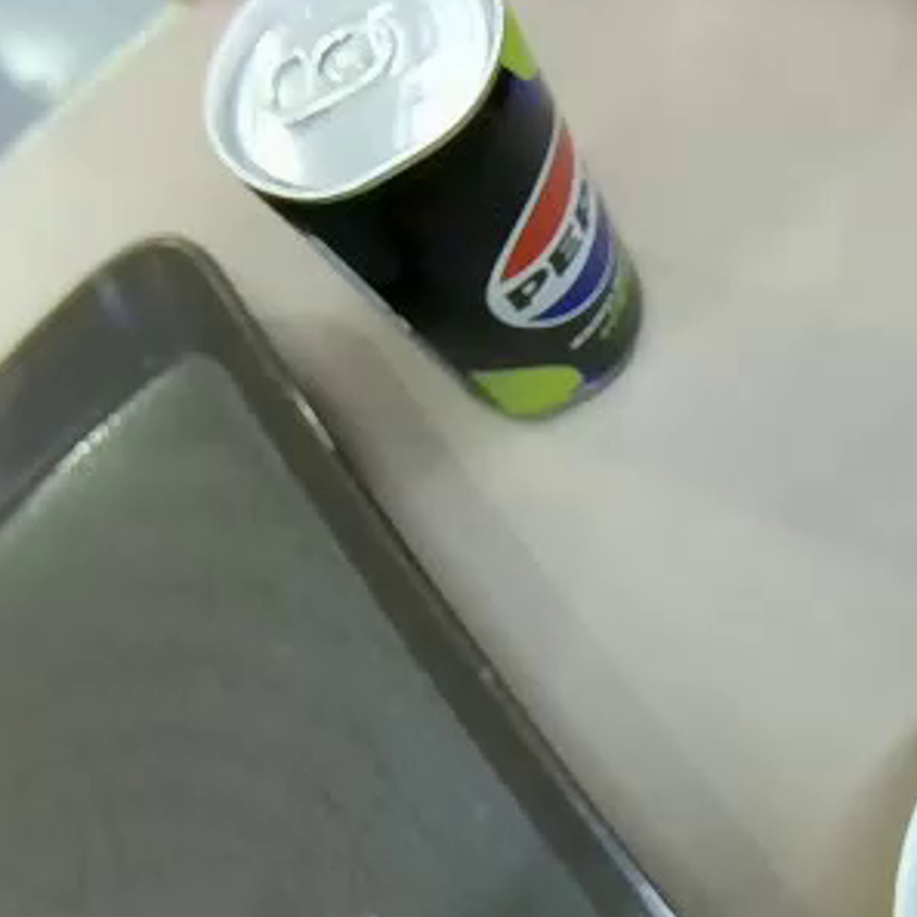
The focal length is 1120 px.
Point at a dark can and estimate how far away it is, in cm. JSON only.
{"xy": [381, 103], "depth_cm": 15.8}
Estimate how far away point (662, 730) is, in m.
0.239
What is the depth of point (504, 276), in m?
0.194
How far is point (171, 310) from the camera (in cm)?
26.9
